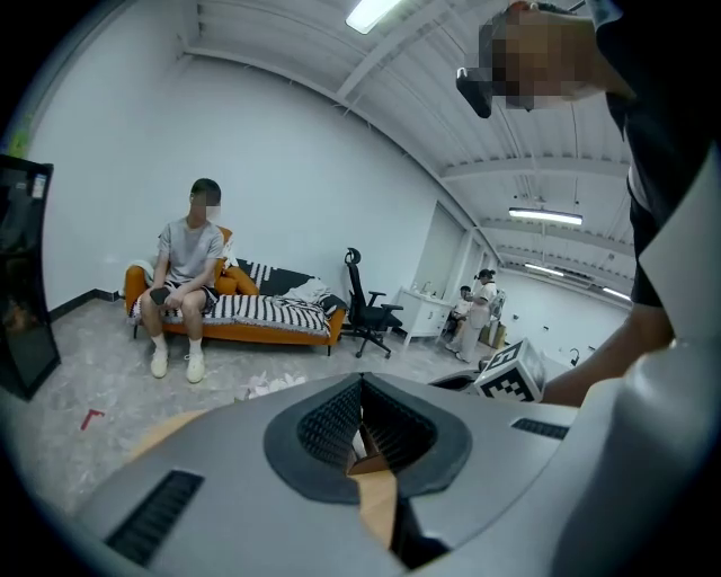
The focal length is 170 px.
Tell me by how much the point at (394, 276) is farther from the camera than the point at (295, 291).
(A) 0.91 m
(B) 0.61 m
A

What is the depth value of the point at (515, 308)?
(A) 4.23 m
(B) 7.60 m
A

Under 2 m from the camera, the point at (471, 260)?
(A) Yes
(B) No
B

Range to the point at (450, 180)?
(A) 4.99 m
(B) 10.41 m
(C) 2.39 m
(D) 1.15 m
C

camera to the point at (439, 158) distance pls
(A) 4.37 m
(B) 2.07 m
B

The point at (515, 308) and the point at (295, 291): distance?
(A) 25.43 m
(B) 6.13 m
(C) 51.80 m
(D) 12.49 m
B

Estimate the real-world distance between the point at (471, 260) and the point at (394, 276).
(A) 6.04 m
(B) 2.82 m
B

Distance of the point at (238, 193) from the lens?
(A) 0.67 m
(B) 1.28 m
(C) 2.45 m
(D) 0.35 m
B

